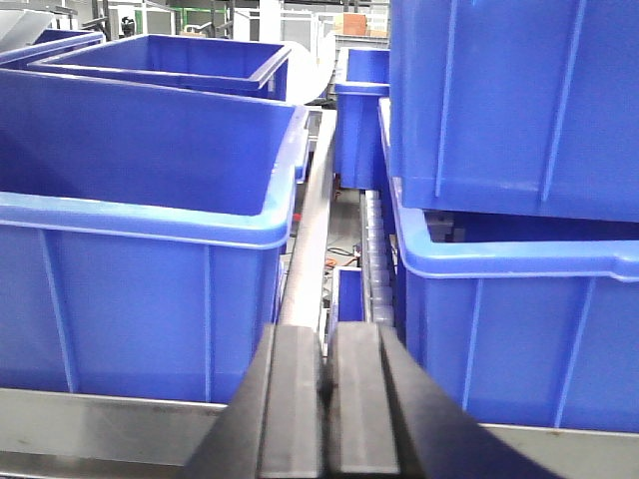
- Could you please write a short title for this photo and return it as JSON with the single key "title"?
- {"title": "Blue Bins Seen from a Robot Gripper"}
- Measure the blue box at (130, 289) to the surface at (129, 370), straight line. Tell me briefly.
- About 0.069 m apart.
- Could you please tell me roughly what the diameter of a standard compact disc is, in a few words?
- About 12 centimetres
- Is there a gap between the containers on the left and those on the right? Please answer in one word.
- Yes
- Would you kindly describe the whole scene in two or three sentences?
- Several blue plastic bins stand on either side of a narrow gap, with metal rails running through it and more bins farther back. Dark gripper fingers reach in from the bottom edge of the view. The background is very bright, with what looks like a window frame or similar structure at the top.
